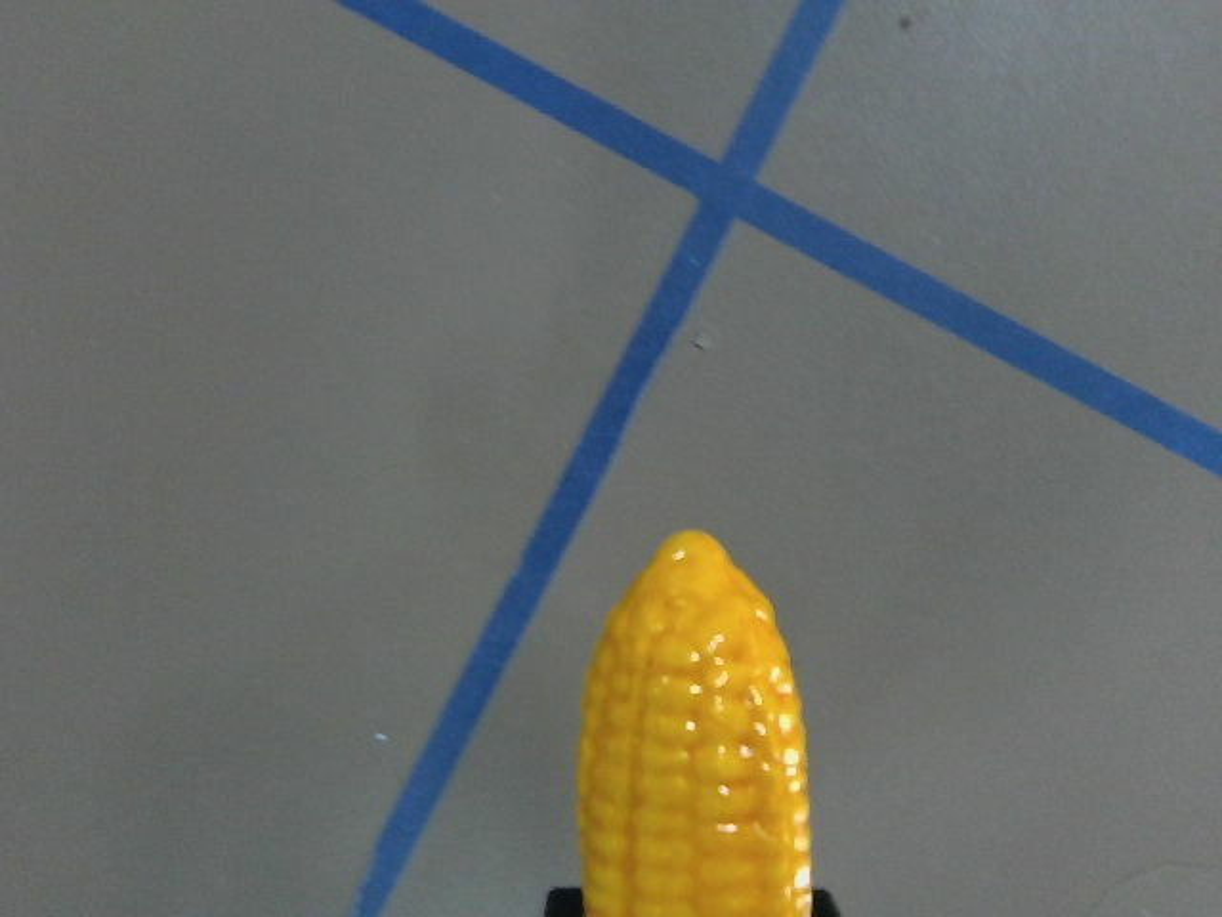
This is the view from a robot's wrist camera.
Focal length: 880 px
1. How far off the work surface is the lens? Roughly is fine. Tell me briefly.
The camera is at 23cm.
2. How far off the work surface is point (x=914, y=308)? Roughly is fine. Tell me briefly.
It's 0cm up.
